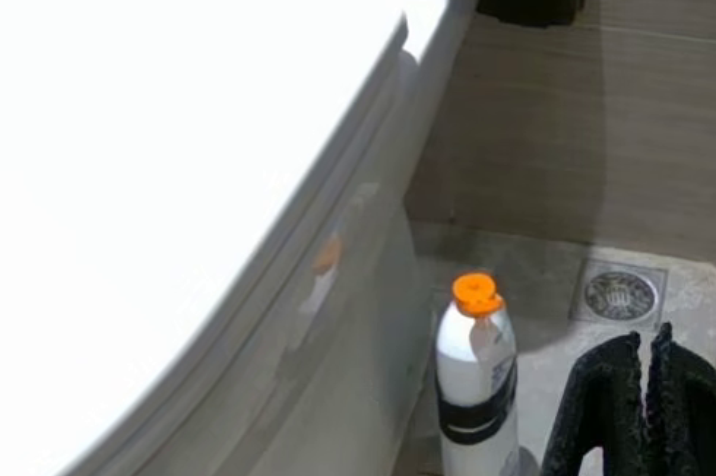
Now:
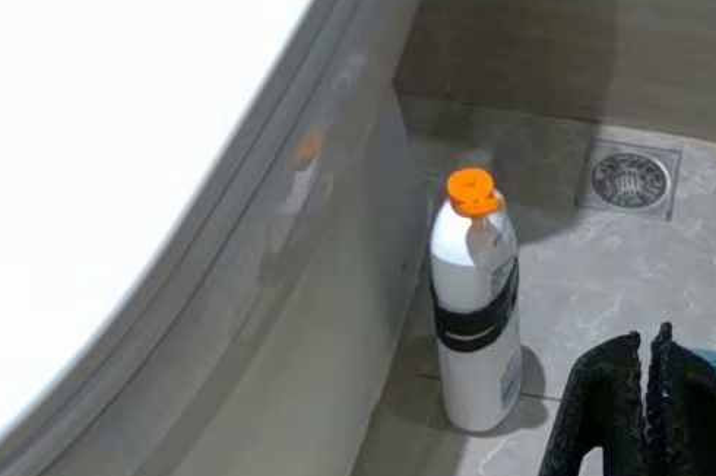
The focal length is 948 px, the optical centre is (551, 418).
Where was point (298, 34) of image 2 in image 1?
[326, 149]
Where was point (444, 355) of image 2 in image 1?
[447, 449]
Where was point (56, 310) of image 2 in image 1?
[108, 374]
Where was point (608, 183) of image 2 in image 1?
[600, 298]
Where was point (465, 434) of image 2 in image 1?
out of view
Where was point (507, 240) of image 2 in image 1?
[507, 339]
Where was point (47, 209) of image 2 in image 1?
[103, 290]
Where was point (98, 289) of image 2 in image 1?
[146, 357]
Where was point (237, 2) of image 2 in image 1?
[273, 123]
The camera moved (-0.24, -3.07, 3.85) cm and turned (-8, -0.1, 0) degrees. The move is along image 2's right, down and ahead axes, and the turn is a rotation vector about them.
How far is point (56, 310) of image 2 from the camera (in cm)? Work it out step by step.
Match in image 1: (108, 374)
Lens distortion: small
With the camera's turn undone = (108, 374) rotated by (8, 0.1, 0) degrees = (103, 240)
Shift in y = 240 - 310 = -70 px
Pixels from centre = 240 - 418 = -178 px
Depth = (focal length * move down - pixels from centre * move ahead) / shift = (948 * (-3.07) - (-178) * 3.85) / (-70) = (-2910.36 - (-685.3)) / (-70) = -2225.06 / (-70) = 31.8 cm
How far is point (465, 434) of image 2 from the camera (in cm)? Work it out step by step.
Match in image 1: out of view, so can't triangulate
Depth by eye ~ 77.2 cm
